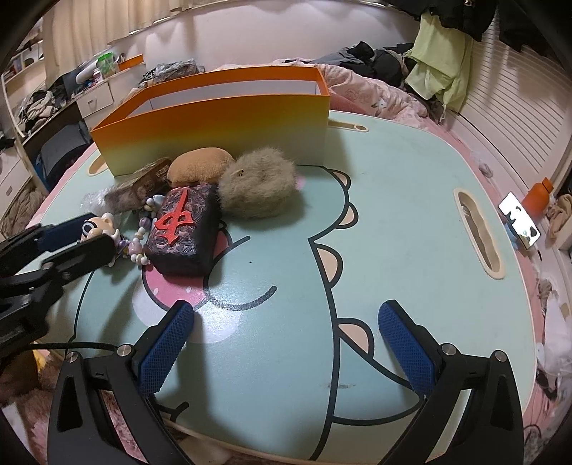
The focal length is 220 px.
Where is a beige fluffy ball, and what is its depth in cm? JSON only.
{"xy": [257, 186], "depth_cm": 13.1}
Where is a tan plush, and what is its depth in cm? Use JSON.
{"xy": [201, 165], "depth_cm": 13.8}
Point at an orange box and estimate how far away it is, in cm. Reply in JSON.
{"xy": [239, 110], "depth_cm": 14.2}
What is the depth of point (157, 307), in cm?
11.3
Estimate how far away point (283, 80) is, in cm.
21.4
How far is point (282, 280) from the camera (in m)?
0.124
